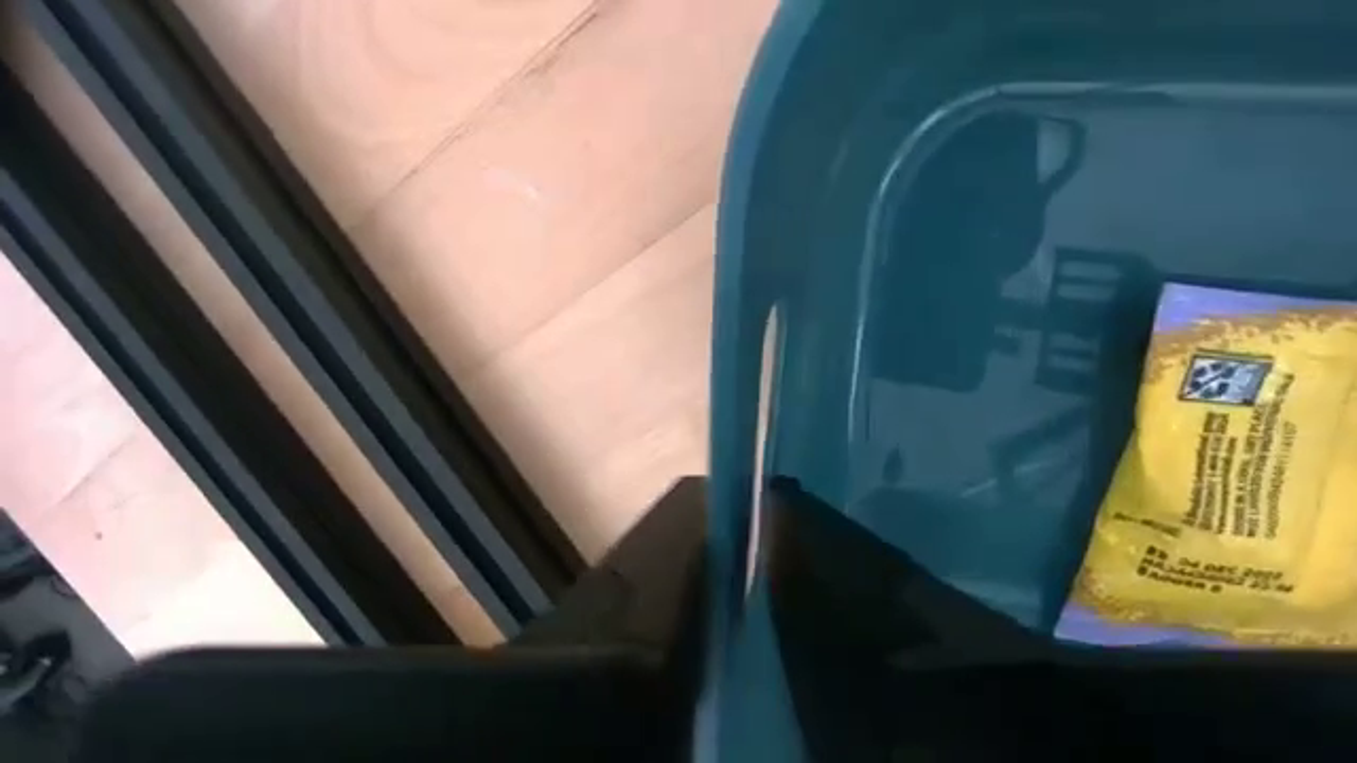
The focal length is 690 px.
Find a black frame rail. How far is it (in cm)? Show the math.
Pixel: (134, 54)
Edges: (265, 321), (355, 253)
Span in pixels = √((355 - 265)² + (321 - 253)²) = 113 px
Actual span ≈ 2.6 cm
Depth = focal length × actual span / span in pixels = 690 × 2.6 / 113 = 15.9 cm
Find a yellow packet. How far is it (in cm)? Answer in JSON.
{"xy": [1222, 547], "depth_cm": 12.2}
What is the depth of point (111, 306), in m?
0.17
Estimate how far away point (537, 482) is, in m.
0.18
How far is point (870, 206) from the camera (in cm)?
12.9
